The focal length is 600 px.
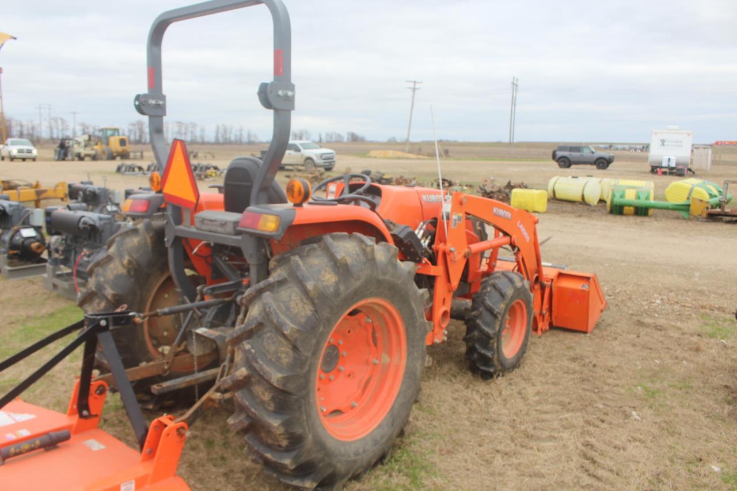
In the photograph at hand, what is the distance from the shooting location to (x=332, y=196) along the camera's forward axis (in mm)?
5203

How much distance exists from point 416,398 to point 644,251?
8952 mm

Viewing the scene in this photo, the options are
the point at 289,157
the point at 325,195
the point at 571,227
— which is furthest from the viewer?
the point at 289,157

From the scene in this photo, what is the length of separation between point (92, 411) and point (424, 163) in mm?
36428

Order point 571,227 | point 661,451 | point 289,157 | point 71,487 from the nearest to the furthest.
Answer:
1. point 71,487
2. point 661,451
3. point 571,227
4. point 289,157

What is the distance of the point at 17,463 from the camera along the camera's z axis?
2861 mm

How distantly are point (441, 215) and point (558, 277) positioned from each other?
1968 millimetres

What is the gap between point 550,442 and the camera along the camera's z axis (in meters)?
3.97

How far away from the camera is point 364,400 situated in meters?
3.62

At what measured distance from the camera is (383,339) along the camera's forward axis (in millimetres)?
3674

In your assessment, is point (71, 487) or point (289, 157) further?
point (289, 157)

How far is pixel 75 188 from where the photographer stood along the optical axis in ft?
32.2

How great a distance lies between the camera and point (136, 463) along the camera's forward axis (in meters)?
2.87

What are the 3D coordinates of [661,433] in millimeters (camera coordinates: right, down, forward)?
(1996, 1277, 4105)

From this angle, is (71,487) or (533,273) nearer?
(71,487)

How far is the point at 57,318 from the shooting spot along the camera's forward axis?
6.60 m

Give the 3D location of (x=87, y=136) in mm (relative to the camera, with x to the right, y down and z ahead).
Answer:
(-20094, -7790, 43188)

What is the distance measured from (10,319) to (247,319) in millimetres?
4964

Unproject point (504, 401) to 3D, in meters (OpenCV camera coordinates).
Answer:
(1.04, 1.19, 4.60)

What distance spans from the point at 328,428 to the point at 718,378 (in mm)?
3639

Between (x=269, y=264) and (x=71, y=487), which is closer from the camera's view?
(x=71, y=487)

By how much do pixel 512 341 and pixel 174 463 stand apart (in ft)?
11.0

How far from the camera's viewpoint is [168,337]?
4.20 m
